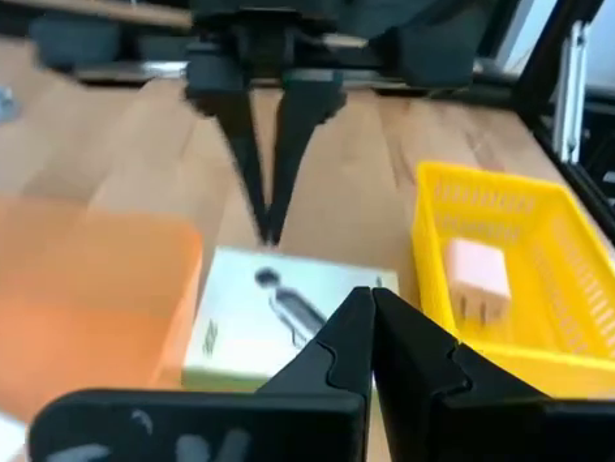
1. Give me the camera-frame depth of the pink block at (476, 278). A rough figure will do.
257 millimetres
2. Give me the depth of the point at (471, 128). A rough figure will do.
478 millimetres
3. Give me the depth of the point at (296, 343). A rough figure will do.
219 millimetres
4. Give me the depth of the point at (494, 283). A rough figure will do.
256 millimetres
